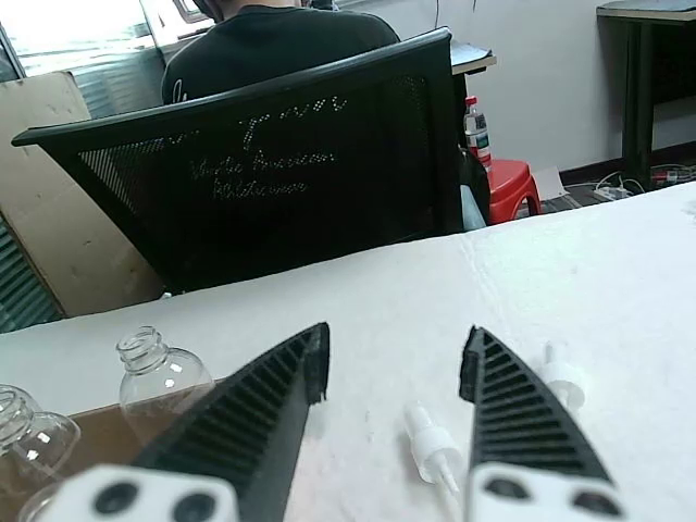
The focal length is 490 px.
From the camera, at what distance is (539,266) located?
1.332 ft

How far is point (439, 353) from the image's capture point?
33.9 centimetres

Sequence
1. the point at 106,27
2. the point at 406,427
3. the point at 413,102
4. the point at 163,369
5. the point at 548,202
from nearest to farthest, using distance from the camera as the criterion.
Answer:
the point at 163,369, the point at 406,427, the point at 413,102, the point at 106,27, the point at 548,202

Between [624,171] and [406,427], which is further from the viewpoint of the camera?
[624,171]

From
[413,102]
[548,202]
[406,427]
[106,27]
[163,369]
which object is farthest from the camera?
[548,202]

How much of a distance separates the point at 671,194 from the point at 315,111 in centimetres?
35.6

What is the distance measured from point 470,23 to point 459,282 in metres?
2.076

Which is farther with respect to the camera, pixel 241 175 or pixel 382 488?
pixel 241 175

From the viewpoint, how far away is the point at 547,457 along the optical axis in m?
0.084

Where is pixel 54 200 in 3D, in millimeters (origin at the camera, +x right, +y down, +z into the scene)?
(-792, -158, 1289)

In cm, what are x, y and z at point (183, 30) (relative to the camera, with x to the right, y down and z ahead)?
(-88.2, -116.5, 249.1)

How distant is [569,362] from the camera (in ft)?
0.950

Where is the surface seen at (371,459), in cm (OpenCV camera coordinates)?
(0.8, 11.2, 27.6)

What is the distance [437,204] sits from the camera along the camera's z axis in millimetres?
667

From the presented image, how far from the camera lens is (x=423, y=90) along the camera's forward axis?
522 mm

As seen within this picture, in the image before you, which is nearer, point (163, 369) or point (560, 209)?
point (163, 369)

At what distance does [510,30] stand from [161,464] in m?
2.447

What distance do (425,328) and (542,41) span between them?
7.368 feet

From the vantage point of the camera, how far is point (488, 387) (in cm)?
10.4

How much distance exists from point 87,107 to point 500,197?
1.366m

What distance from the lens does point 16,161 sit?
1185 mm

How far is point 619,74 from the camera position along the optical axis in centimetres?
229.2

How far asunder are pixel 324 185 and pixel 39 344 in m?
0.339
